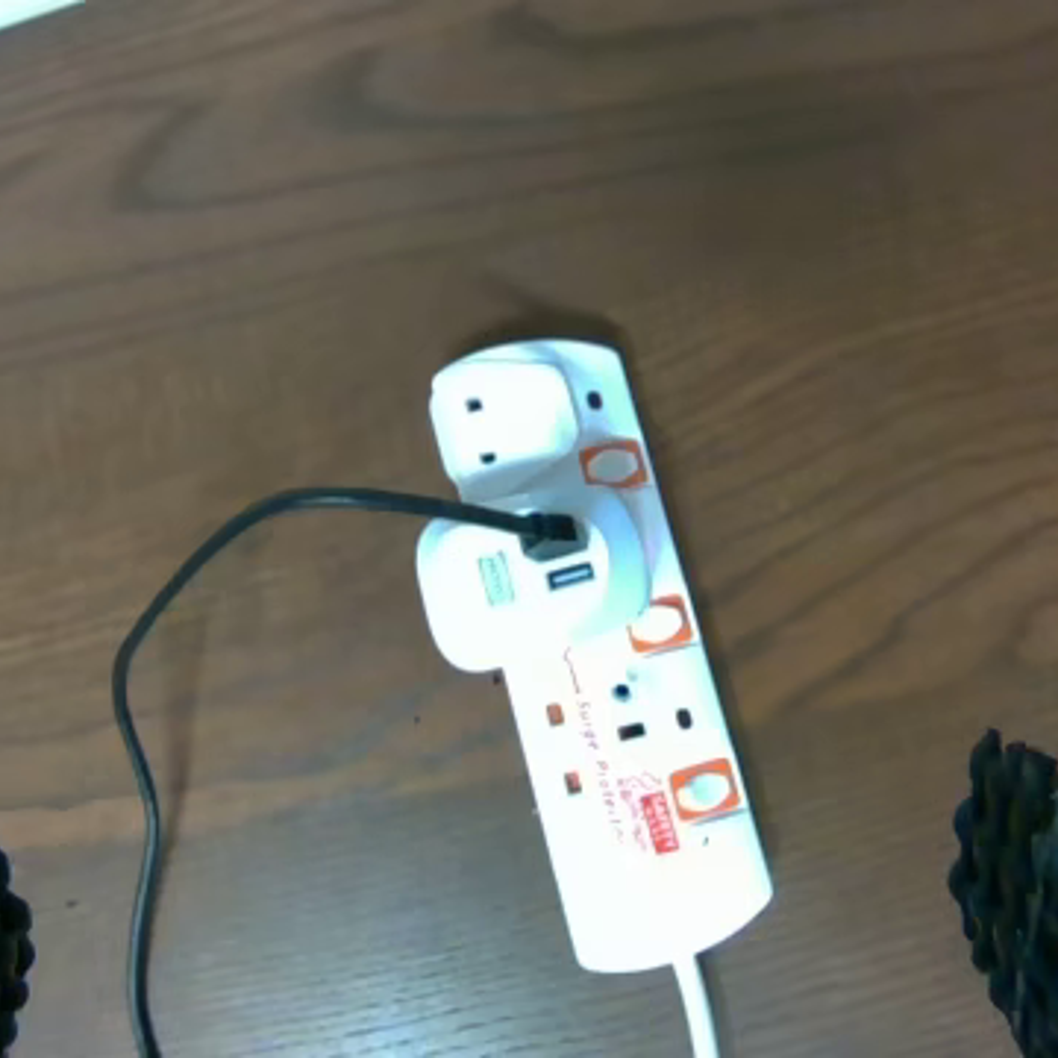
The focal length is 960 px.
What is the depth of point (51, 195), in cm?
39.9
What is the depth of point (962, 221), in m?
0.340
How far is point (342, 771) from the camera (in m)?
0.346
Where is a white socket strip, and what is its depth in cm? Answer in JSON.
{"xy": [574, 618], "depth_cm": 28.3}
